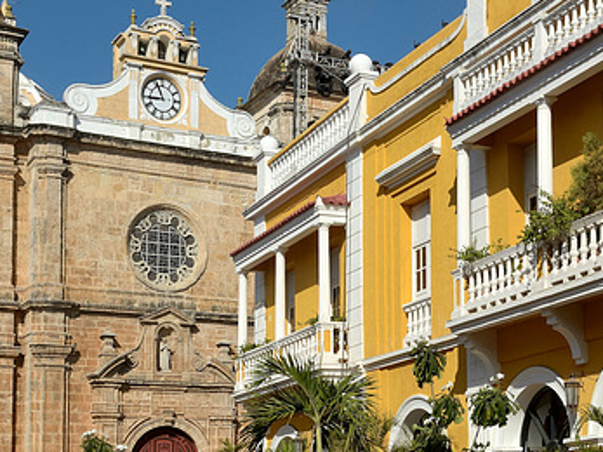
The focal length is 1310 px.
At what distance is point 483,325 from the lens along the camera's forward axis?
1697 centimetres

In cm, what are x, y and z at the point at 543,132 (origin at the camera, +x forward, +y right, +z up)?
(1610, 298, 115)

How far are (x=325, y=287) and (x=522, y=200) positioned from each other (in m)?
5.53

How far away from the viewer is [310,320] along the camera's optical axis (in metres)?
23.9

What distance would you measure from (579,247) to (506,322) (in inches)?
67.1

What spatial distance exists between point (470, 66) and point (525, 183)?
1841 mm

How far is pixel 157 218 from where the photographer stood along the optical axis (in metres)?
41.7

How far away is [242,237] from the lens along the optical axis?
43.1 meters

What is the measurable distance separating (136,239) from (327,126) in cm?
1767

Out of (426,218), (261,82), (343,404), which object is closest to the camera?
(343,404)

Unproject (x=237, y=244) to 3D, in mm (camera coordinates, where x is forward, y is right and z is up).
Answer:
(42928, -2088, -598)

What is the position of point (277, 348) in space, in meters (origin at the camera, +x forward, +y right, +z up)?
(24.39, -0.45, -2.28)

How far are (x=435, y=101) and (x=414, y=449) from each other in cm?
618

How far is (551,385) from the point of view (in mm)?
16575

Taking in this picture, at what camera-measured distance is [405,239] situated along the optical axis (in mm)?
21335

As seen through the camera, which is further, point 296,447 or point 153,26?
point 153,26

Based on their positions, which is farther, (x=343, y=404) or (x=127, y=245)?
(x=127, y=245)

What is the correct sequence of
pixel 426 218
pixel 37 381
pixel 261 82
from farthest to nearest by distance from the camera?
pixel 261 82, pixel 37 381, pixel 426 218

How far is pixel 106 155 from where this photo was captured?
4069cm

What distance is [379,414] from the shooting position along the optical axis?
68.7ft

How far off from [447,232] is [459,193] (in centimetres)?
149

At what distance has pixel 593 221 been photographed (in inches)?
579
